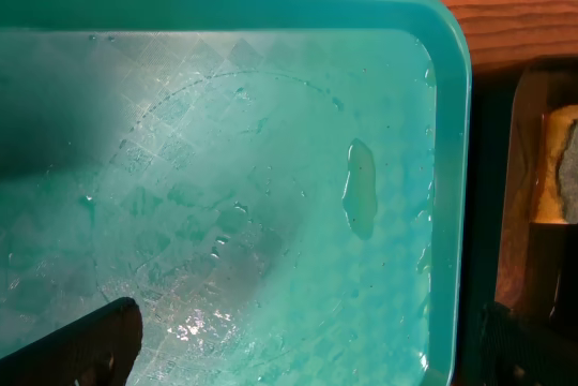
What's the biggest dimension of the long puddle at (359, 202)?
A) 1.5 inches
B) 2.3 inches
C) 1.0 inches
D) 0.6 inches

B

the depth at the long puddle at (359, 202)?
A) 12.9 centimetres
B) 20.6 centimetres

B

